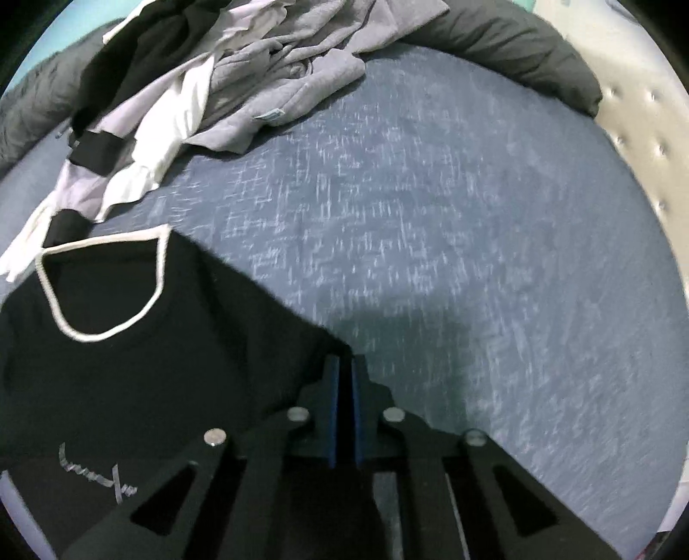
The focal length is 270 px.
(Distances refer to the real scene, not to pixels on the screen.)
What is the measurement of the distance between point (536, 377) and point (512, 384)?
0.089ft

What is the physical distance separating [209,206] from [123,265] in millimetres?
82

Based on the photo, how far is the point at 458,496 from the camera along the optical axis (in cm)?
5.6

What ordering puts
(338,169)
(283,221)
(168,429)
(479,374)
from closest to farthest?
1. (168,429)
2. (479,374)
3. (283,221)
4. (338,169)

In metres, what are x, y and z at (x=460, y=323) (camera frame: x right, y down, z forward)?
(0.077, 0.019, 0.162)

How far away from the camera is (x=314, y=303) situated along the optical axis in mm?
160

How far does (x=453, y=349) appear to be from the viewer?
0.156 meters

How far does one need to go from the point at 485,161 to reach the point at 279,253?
229 mm

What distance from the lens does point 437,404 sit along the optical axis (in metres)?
0.144

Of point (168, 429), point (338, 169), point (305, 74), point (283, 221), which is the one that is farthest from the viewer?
point (305, 74)

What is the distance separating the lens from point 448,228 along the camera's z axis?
0.188 metres

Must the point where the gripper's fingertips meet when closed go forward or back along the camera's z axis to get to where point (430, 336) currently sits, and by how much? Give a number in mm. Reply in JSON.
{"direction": "forward", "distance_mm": 29}

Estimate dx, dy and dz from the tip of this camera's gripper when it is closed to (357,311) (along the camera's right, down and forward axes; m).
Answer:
(0.007, -0.026, 0.031)

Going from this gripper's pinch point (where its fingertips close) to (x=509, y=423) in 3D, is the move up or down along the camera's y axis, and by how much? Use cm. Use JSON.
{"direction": "down", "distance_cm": 5.4}

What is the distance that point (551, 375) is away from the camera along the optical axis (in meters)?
0.155

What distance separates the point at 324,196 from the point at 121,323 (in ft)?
0.571

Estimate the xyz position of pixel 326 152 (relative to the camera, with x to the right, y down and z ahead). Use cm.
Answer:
(-1.5, -12.2, 20.4)

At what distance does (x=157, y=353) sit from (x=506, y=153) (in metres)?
0.381

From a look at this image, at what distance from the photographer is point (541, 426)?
142mm

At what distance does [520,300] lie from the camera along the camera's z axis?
0.173 meters

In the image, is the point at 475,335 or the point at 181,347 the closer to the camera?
the point at 181,347

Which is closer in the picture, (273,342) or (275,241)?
(273,342)

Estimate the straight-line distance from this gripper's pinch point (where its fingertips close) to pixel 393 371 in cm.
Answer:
3.5

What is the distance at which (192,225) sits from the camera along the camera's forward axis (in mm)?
170

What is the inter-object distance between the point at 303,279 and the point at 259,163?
11.4 centimetres

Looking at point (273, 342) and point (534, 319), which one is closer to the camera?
point (273, 342)

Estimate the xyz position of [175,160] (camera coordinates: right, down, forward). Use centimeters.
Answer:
(-15.8, -12.5, 18.7)
